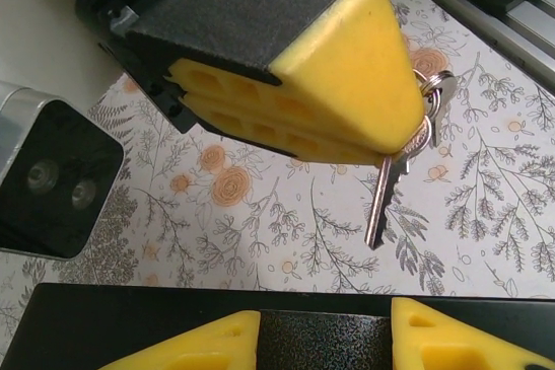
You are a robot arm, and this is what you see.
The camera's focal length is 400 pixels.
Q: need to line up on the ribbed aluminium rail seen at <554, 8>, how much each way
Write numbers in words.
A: Right: twenty centimetres, then up: six centimetres
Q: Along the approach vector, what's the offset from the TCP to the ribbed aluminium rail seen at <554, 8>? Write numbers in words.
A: Thirty centimetres
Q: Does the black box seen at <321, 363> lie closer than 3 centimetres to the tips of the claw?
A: Yes
